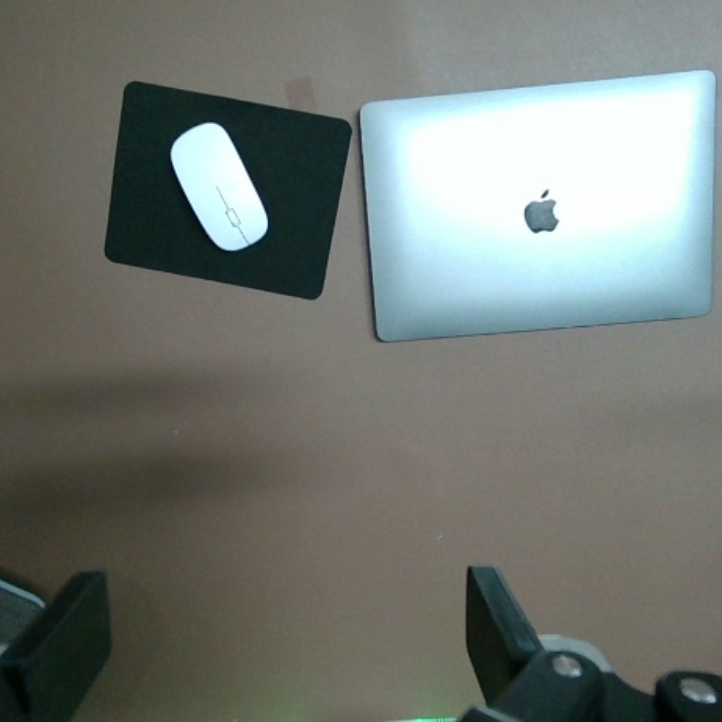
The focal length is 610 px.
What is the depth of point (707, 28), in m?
0.507
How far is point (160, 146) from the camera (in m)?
0.542
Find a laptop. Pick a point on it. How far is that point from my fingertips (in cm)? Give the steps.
Where the fingertips would meet: at (291, 582), depth ≈ 16.4 cm
Laptop: at (548, 205), depth ≈ 53.2 cm
Ahead = object depth - fingertip depth = 53.2 - 16.4 = 36.8 cm
Right of the fingertips ≈ 20.4 cm
Down from the fingertips ≈ -19.1 cm
Distance = √(ahead² + right² + down²) = √(36.8² + 20.4² + (-19.1)²) = 46.2 cm
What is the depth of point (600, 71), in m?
0.517
